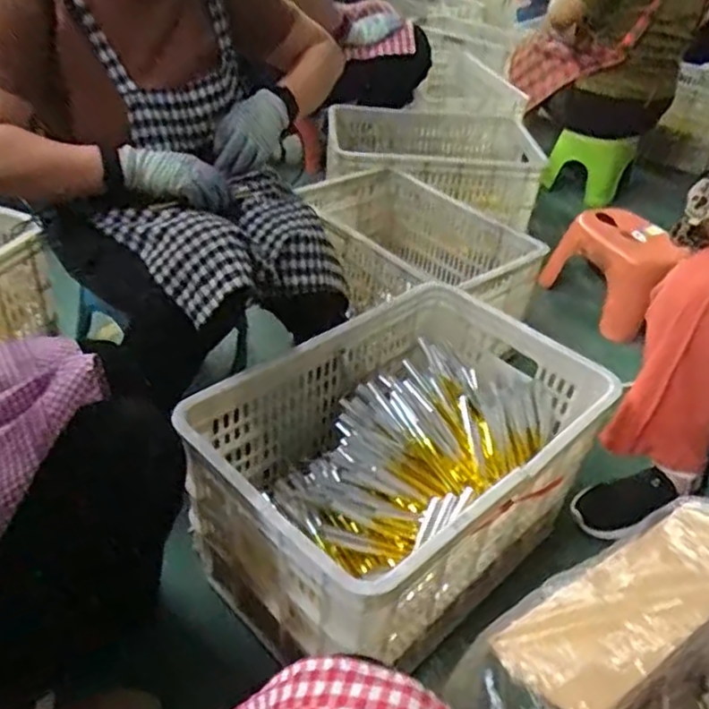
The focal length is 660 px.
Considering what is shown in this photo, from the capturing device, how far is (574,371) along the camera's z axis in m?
1.010

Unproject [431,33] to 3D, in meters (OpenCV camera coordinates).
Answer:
(0.274, -1.137, 2.352)

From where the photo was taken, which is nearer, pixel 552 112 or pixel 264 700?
pixel 264 700

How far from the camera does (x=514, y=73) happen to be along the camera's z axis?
2.110 meters

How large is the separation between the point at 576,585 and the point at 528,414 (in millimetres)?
369

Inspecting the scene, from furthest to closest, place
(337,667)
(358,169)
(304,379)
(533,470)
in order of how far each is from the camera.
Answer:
(358,169) → (304,379) → (533,470) → (337,667)

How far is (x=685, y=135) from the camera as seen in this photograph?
2312 mm

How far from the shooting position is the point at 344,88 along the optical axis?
1847mm

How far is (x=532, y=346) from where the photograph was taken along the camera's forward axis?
106.8 centimetres

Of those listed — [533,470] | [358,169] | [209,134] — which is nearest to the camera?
[533,470]

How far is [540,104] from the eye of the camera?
205.6 cm

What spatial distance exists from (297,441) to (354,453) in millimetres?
94

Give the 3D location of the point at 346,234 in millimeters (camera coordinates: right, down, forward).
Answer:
(-15, -228, 1269)

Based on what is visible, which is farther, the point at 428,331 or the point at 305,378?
the point at 428,331

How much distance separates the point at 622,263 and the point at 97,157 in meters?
1.133

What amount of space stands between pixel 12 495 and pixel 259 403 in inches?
16.33

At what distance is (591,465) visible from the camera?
110.4 cm

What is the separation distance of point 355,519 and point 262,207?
484 millimetres

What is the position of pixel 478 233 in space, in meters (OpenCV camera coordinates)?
(0.262, -0.256, 1.402)

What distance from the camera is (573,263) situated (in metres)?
1.611

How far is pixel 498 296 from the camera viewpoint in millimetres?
1272

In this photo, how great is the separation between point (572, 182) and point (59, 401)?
6.250 ft

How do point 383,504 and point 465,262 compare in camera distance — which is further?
point 465,262
